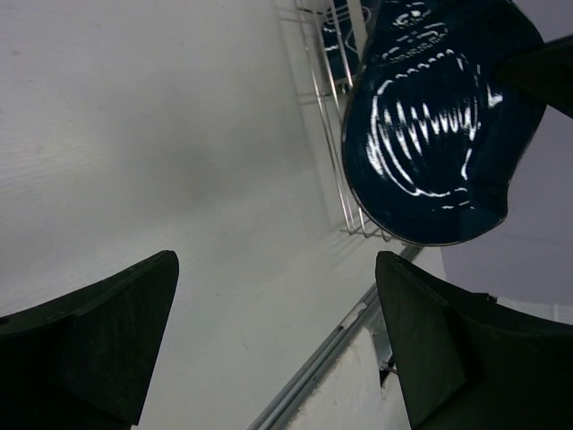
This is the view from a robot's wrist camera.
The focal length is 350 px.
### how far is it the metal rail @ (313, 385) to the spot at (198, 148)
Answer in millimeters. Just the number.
319

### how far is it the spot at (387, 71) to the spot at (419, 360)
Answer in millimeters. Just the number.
177

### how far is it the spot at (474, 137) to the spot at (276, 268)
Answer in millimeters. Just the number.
240

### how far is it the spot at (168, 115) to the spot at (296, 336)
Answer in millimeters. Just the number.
284

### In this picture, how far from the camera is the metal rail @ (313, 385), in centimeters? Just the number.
43.8

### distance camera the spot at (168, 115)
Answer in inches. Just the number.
11.9

